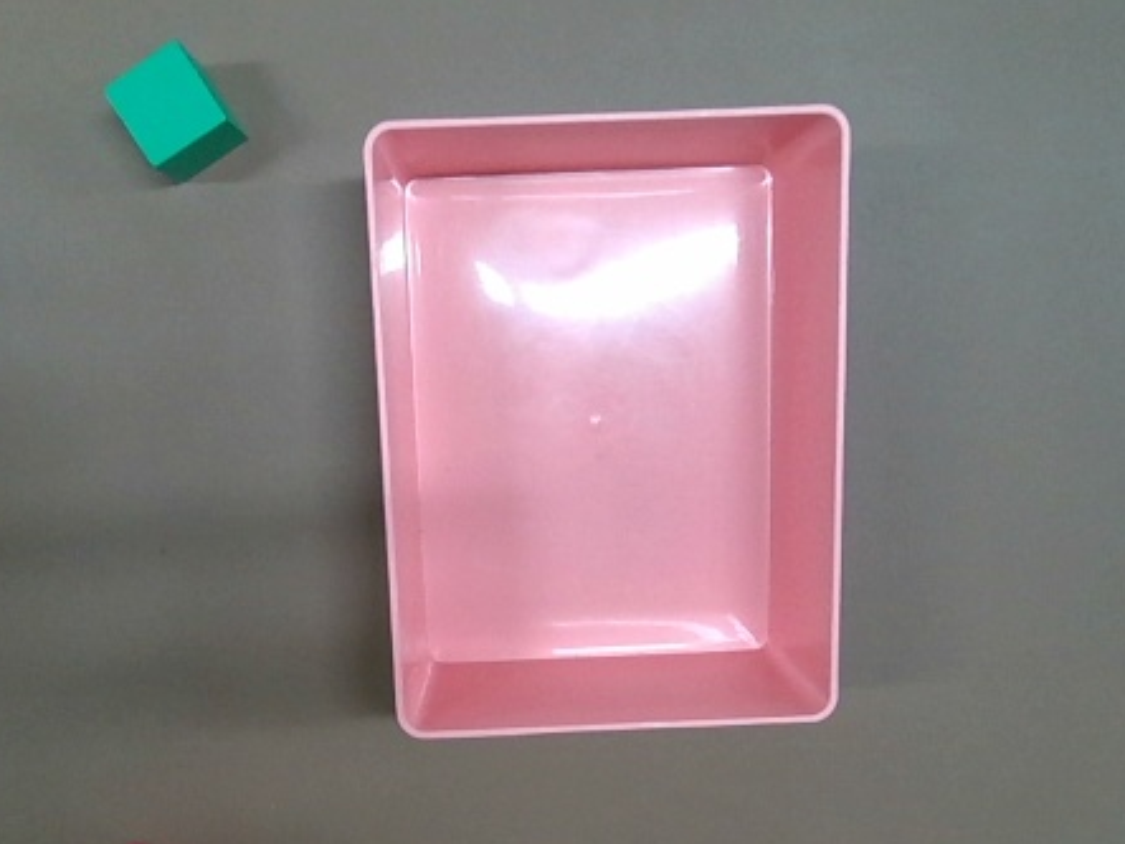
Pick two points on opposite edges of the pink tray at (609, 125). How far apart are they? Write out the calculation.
Physical size ~ 32.8 cm
Edge pixels: (605, 114), (626, 729)
Apparent size = sqrt((626 - 605)**2 + (729 - 114)**2) = 615 px
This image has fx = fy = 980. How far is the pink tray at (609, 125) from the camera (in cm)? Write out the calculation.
Distance = focal length * physical size / apparent size = 980 * 32.8 / 615 = 52.3 cm
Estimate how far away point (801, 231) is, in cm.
54.3
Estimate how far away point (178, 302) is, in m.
0.591
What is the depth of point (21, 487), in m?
0.612
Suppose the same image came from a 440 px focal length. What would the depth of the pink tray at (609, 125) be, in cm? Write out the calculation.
Distance = focal length * physical size / apparent size = 440 * 32.8 / 615 = 23.5 cm
